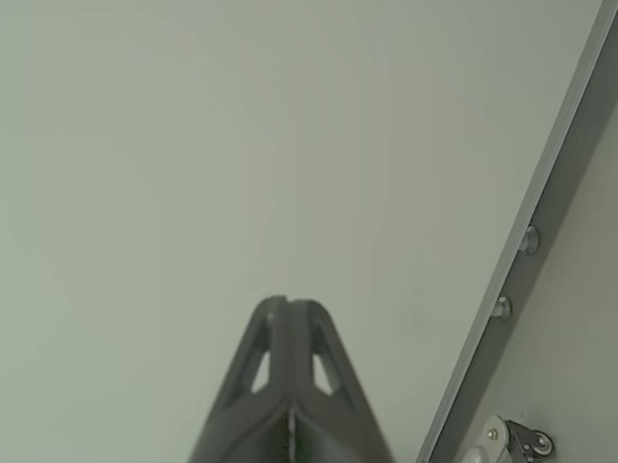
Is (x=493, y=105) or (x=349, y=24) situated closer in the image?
(x=349, y=24)

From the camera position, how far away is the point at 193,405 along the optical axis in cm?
81.2

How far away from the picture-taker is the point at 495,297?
0.807m

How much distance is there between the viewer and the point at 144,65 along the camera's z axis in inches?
23.08

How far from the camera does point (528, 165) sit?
714mm

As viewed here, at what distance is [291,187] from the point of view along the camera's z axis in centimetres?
67.6

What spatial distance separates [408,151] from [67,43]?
0.371 metres

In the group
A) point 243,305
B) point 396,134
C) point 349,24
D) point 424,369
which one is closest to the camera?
point 349,24

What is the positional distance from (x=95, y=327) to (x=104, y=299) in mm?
44

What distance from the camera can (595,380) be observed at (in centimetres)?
69.8

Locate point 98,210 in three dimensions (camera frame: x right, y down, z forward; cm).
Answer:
(-23.4, -2.3, 65.0)

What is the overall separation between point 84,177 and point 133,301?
17.0 cm

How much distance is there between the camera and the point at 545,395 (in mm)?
781

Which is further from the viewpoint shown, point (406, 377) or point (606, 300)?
point (406, 377)

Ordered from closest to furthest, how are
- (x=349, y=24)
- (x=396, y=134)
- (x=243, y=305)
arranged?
(x=349, y=24)
(x=396, y=134)
(x=243, y=305)

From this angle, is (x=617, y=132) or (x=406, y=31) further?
(x=617, y=132)

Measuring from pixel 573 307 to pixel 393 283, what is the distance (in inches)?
8.63

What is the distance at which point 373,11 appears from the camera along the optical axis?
59.9cm

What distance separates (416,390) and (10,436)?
575mm

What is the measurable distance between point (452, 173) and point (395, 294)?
0.173 meters

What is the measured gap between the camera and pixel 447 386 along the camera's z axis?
2.881ft

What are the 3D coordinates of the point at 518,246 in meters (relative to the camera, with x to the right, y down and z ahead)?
(0.263, 0.021, 0.771)

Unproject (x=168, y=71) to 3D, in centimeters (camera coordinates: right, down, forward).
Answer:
(-13.9, -15.8, 59.4)
